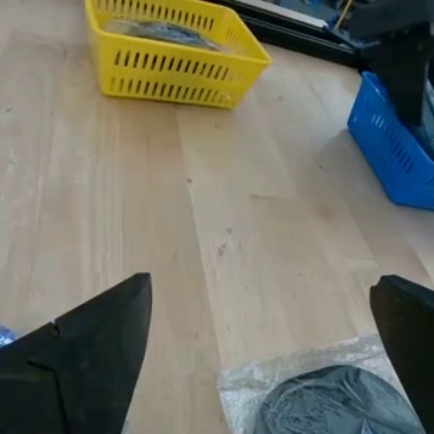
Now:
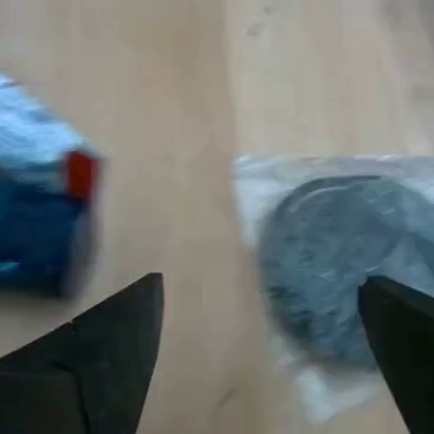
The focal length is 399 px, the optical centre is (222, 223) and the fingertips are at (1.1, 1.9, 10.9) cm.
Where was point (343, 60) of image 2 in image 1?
[293, 259]
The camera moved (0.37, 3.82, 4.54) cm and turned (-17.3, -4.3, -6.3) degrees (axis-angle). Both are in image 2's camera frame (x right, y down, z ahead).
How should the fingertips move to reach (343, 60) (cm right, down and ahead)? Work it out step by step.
Match in image 1: (293, 259)
Lens distortion: small
Without the rotation = (293, 259) rotated by (17.3, 4.3, 6.3) degrees = (328, 147)
Disparity in y = 147 - 60 = 87 px
Pixels from centre = 147 - 223 = -76 px
Depth = (focal length · move down - pixels from centre · move ahead) / disparity = (399 · 3.82 - (-76) · 4.54) / 87 = (1524.18 - (-345.04)) / 87 = 1869.22 / 87 = 21.5 cm
Right of the camera = (x - centre x) · depth / focal length = (343 - 222) · 21.5 / 399 = 6.5 cm
Down from the camera = (y - centre y) · depth / focal length = (60 - 223) · 21.5 / 399 = -8.8 cm
Offset = (right, down, depth) - fingertips = (6.5, -8.8, 21.5) - (1.1, 1.9, 10.9) = (5.4, -10.7, 10.6) cm
Is that point where the fingertips would close? no
